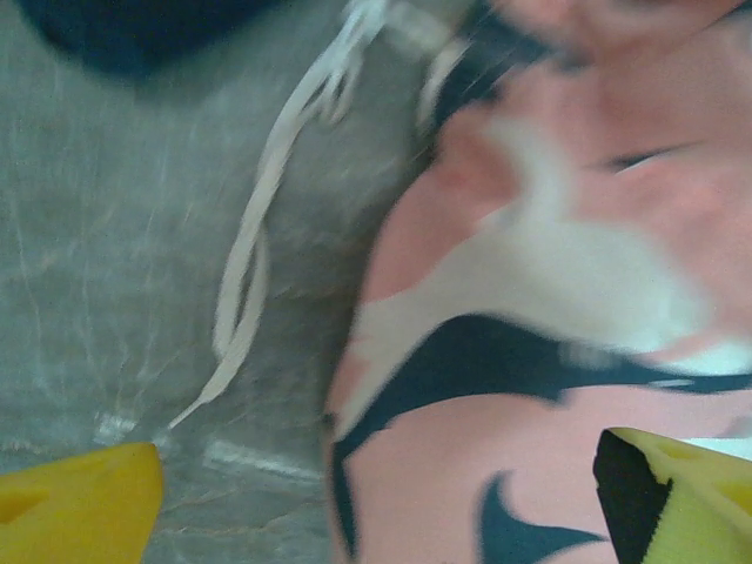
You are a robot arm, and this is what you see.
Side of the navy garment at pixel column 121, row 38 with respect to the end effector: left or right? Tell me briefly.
Left for the navy garment at pixel column 121, row 38.
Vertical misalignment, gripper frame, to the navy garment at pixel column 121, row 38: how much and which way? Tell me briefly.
Estimate: 79 mm up.
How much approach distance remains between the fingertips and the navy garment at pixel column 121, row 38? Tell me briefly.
It's 98 mm.
